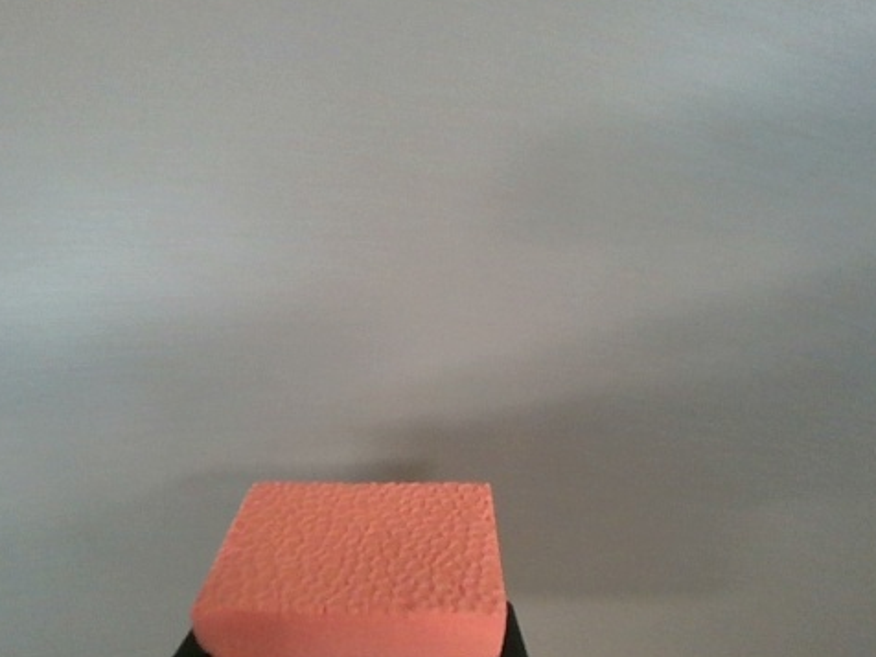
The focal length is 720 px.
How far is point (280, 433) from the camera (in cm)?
22.7
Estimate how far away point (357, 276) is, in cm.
21.3
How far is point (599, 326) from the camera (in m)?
0.211
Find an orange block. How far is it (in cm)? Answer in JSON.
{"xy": [348, 615], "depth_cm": 12.4}
